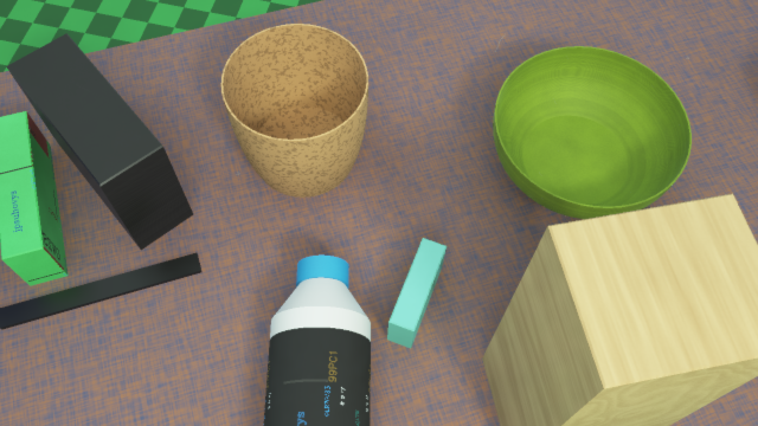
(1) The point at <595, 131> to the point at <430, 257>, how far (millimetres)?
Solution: 161
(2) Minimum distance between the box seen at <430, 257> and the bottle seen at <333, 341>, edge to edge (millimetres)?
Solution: 10
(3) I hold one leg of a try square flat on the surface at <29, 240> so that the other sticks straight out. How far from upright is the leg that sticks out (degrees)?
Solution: 0
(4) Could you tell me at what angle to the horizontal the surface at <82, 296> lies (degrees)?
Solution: 1
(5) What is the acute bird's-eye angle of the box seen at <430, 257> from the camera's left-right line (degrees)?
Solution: 69
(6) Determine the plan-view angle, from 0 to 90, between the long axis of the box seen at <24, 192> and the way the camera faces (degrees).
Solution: 20
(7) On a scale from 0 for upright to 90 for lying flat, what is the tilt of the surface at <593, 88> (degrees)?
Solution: 39
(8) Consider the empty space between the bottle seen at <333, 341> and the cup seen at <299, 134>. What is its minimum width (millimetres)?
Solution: 54
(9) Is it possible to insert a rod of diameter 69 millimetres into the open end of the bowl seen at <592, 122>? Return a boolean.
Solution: true
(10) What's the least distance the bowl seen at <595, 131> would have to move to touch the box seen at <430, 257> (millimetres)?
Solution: 61
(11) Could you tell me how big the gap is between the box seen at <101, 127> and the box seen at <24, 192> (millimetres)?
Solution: 5
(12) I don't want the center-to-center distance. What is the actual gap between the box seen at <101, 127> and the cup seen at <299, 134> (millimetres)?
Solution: 41
